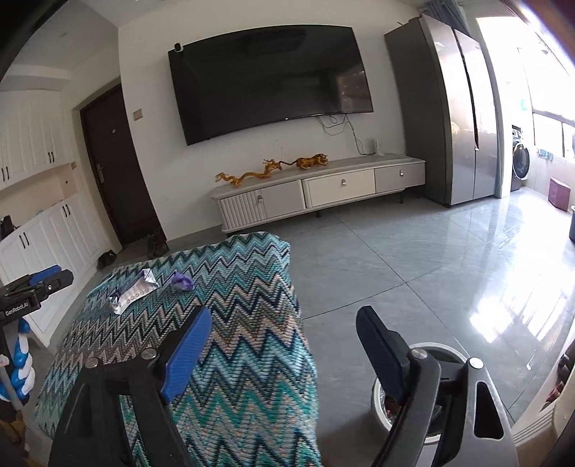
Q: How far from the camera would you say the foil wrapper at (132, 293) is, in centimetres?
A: Depth: 41.7 centimetres.
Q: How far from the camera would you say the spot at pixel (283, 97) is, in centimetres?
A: Depth: 140.5 centimetres.
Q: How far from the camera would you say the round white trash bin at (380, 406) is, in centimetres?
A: Depth: 32.3 centimetres.
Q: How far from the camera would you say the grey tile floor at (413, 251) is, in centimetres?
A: Depth: 114.6 centimetres.
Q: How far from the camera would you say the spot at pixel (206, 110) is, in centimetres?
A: Depth: 133.2 centimetres.
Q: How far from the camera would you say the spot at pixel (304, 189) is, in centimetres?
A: Depth: 155.3 centimetres.
